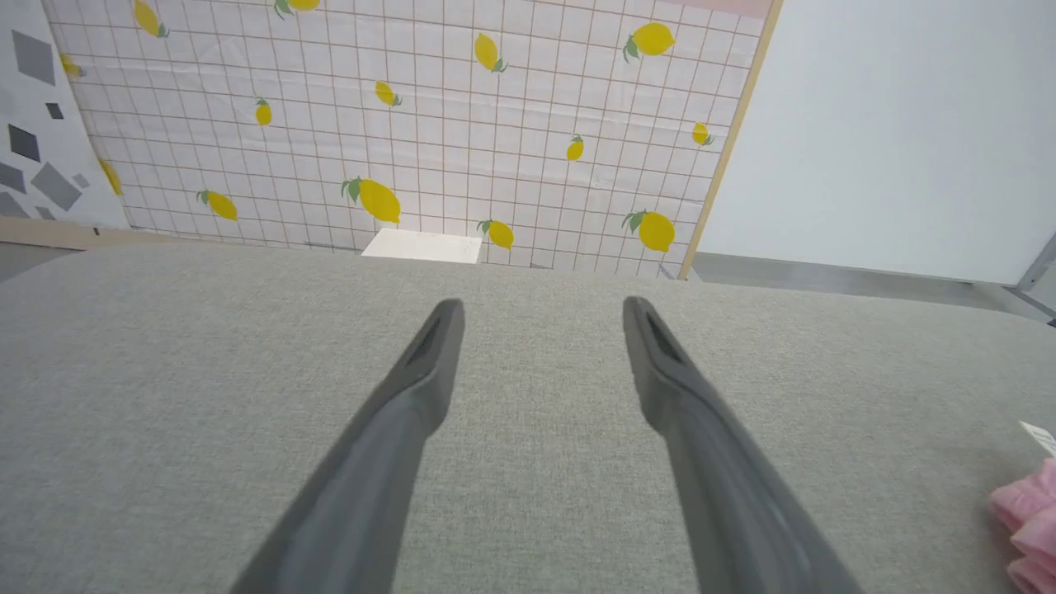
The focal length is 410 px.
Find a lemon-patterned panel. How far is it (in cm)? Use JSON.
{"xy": [412, 123], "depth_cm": 69.5}
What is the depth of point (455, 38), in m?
0.627
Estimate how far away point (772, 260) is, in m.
1.024
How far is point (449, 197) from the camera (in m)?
0.765
